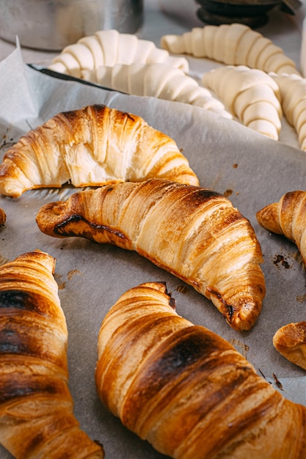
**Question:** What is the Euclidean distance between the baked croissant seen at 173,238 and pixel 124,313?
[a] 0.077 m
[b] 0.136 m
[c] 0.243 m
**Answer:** a

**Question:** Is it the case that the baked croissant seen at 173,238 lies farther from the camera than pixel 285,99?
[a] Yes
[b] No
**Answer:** b

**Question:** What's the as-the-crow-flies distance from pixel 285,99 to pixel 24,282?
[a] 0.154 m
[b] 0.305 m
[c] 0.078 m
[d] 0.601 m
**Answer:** b

